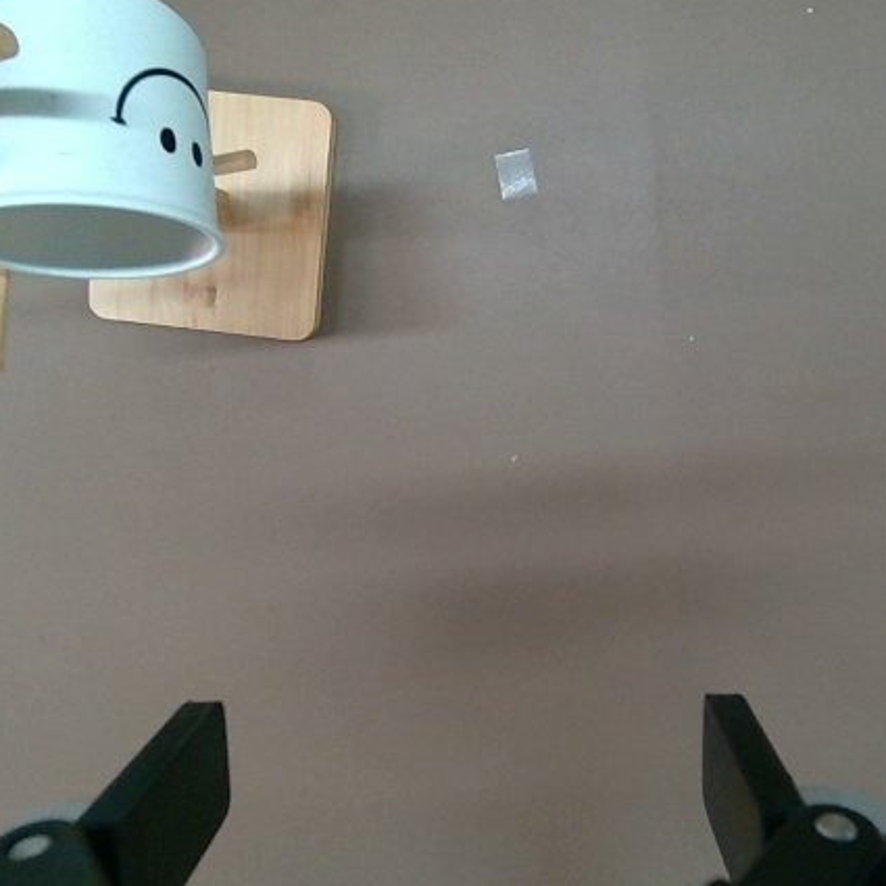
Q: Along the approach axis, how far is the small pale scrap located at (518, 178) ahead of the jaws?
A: 39.7 centimeters
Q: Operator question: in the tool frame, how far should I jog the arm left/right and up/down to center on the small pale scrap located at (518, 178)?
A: 0.7 centimeters right / 18.5 centimeters up
